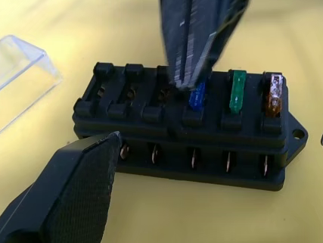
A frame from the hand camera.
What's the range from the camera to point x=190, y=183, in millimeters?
135 millimeters
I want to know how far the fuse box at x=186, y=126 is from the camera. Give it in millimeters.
116 millimeters
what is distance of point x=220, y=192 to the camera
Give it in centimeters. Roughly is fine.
13 centimeters
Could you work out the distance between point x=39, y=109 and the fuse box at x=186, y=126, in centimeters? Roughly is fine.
10 centimeters
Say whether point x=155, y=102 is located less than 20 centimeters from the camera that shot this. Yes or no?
yes
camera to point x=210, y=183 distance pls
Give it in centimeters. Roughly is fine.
13 centimeters
